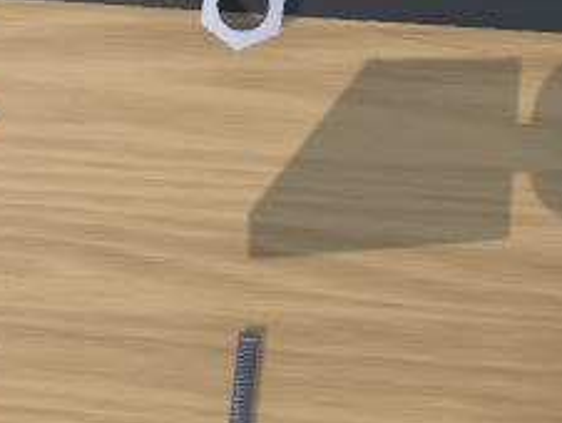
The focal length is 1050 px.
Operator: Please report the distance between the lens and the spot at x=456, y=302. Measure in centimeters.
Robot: 29.1 centimeters
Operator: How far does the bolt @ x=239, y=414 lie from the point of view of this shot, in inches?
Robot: 11.4 inches
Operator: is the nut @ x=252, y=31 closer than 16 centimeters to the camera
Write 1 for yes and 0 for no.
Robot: 0
